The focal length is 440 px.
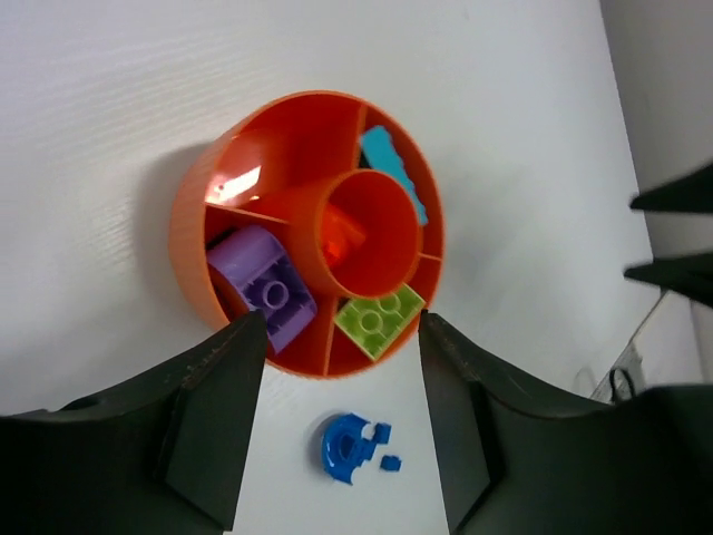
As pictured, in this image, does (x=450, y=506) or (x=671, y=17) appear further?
(x=671, y=17)

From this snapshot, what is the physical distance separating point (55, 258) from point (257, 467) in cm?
18.5

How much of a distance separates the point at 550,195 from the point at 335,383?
1.112ft

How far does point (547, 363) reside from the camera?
50.8cm

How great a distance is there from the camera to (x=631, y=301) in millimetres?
630

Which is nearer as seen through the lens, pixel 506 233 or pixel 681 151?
pixel 506 233

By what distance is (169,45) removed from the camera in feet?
0.862

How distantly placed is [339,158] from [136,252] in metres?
0.131

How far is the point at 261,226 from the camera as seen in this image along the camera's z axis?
0.212 meters

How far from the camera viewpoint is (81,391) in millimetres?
240

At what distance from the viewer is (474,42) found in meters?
0.422

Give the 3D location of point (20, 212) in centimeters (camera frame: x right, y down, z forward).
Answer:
(-17.6, -2.9, 22.3)

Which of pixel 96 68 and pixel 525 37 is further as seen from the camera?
pixel 525 37

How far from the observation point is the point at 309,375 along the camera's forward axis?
21.7cm

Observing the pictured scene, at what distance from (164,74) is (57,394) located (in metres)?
0.193

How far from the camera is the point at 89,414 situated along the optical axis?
0.065 m

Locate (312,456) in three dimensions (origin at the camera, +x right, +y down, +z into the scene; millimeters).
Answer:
(-36, 141, 326)
